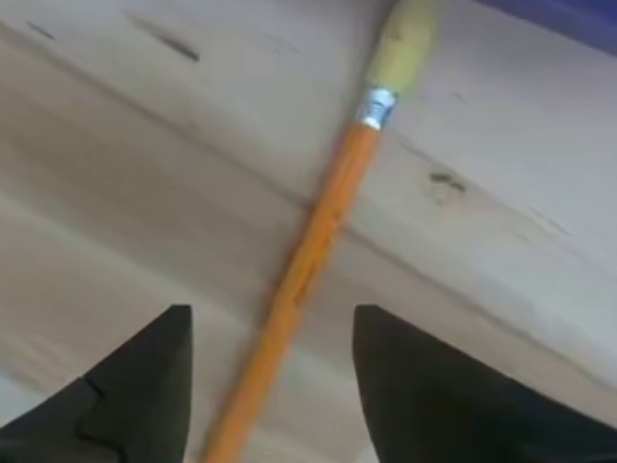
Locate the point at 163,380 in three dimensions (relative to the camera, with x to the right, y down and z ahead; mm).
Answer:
(-19, 20, 73)

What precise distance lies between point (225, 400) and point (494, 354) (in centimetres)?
7.7

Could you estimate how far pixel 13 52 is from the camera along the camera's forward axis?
116 mm

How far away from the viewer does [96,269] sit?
0.440 feet

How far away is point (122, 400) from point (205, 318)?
0.264ft

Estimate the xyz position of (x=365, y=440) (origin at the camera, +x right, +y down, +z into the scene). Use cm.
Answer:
(1.6, 6.0, 16.9)

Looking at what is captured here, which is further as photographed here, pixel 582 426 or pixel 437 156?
pixel 437 156

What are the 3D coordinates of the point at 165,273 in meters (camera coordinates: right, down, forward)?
(-0.036, 0.010, 0.139)

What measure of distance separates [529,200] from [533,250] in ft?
0.046

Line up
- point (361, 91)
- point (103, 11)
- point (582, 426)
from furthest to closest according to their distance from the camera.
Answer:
point (361, 91) > point (103, 11) > point (582, 426)

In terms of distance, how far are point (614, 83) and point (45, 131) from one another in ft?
0.461

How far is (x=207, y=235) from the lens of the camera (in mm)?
139

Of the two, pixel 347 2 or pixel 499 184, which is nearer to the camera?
pixel 347 2

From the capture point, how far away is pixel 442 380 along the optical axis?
0.251ft

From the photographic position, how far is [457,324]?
0.166 metres

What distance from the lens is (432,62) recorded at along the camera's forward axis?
142 mm

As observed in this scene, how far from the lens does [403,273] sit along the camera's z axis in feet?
0.514

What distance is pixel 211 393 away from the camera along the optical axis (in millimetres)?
152

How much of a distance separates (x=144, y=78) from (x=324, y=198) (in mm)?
51

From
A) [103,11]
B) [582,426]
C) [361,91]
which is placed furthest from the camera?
[361,91]

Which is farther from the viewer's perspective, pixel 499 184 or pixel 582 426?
pixel 499 184

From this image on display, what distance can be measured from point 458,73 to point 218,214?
0.221ft

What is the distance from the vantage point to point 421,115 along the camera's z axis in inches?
5.72
